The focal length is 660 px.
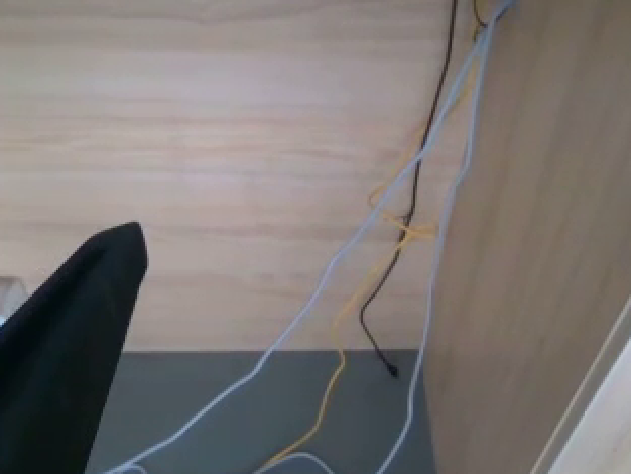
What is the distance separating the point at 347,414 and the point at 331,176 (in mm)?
426

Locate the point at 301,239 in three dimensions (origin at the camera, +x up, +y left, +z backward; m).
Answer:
(-0.007, 0.018, -1.043)

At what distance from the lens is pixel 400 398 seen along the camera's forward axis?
1.154m

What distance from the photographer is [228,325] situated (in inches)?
46.76

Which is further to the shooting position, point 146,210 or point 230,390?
point 230,390

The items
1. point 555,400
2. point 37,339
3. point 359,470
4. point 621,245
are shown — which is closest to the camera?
point 37,339

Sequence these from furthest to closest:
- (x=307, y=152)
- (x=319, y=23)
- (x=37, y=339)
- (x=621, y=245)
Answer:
(x=307, y=152), (x=319, y=23), (x=621, y=245), (x=37, y=339)

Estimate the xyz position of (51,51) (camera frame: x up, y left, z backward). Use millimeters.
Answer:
(217, 309, -841)

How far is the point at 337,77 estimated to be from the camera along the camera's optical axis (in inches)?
33.58

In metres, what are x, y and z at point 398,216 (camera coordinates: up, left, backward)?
(0.026, -0.125, -1.001)

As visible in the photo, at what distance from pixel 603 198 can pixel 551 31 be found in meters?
0.195

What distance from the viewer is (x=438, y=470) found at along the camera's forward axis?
3.466ft

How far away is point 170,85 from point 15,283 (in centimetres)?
45.1

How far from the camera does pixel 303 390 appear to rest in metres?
1.170

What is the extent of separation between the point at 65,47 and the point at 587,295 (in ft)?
2.140

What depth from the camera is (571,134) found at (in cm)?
57.6

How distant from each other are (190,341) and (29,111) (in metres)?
0.490

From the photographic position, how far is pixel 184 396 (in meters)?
1.166

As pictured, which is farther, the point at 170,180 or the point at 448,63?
the point at 170,180

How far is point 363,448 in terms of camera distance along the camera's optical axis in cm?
110.0

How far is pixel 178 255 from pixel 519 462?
1.983 ft

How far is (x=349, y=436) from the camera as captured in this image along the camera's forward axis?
1.111 m

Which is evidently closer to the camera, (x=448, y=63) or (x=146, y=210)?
(x=448, y=63)
